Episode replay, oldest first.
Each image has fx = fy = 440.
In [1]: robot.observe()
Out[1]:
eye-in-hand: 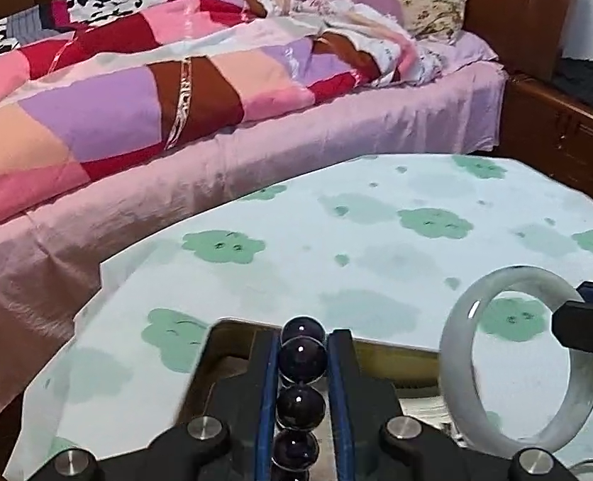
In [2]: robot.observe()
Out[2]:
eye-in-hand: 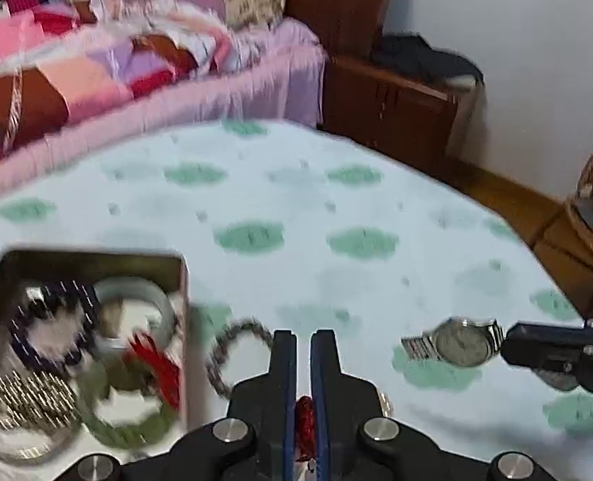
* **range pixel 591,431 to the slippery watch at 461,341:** 16.3 centimeters
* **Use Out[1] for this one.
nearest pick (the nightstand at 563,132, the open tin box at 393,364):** the open tin box
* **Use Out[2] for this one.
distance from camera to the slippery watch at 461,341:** 21.6 centimeters
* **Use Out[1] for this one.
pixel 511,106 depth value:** 134.7 centimeters
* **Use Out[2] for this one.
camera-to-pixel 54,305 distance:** 29.2 centimeters
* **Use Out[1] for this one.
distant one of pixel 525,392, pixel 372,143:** pixel 372,143
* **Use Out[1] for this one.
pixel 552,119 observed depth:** 124.5 centimeters
